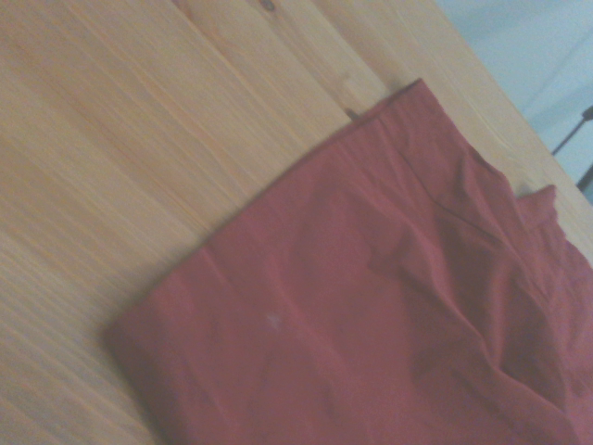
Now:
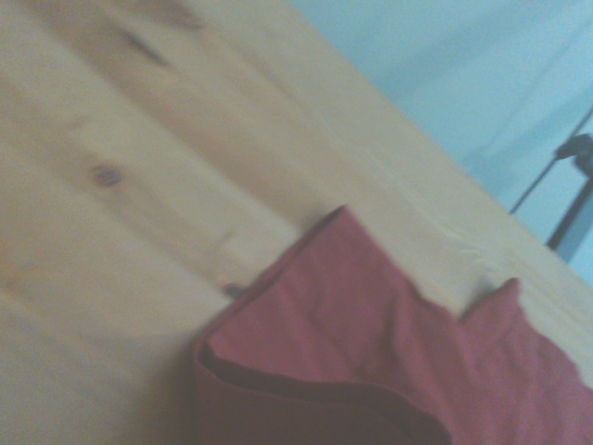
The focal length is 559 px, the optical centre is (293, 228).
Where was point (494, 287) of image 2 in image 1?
[533, 192]
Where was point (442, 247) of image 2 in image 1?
[495, 148]
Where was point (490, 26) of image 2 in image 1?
out of view
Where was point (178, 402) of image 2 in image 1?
[315, 169]
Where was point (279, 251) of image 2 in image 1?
[380, 101]
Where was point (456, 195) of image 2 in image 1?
[507, 116]
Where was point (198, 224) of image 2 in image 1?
[326, 60]
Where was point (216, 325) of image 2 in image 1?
[338, 132]
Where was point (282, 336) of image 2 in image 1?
[382, 156]
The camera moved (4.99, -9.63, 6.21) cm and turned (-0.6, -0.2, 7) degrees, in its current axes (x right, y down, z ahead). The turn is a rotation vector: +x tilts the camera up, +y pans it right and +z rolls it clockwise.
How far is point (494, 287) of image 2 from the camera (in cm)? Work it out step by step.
Match in image 1: (533, 192)
Lens distortion: small
With the camera's turn undone = (533, 192) rotated by (0.6, 0.2, -7) degrees = (529, 157)
Disparity in y = 157 - 287 = -130 px
Pixels from centre = 157 - 228 = -71 px
Depth = (focal length × move down - pixels from centre × move ahead) / disparity = (559 × (-9.63) - (-71) × 6.21) / (-130) = (-5383.17 - (-440.91)) / (-130) = -4942.26 / (-130) = 38.0 cm
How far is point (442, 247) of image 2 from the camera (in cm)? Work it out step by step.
Match in image 1: (495, 148)
Lens distortion: small
With the camera's turn undone = (495, 148) rotated by (0.6, 0.2, -7) degrees = (486, 118)
Disparity in y = 118 - 247 = -129 px
Pixels from centre = 118 - 228 = -110 px
Depth = (focal length × move down - pixels from centre × move ahead) / disparity = (559 × (-9.63) - (-110) × 6.21) / (-129) = (-5383.17 - (-683.1)) / (-129) = -4700.07 / (-129) = 36.4 cm
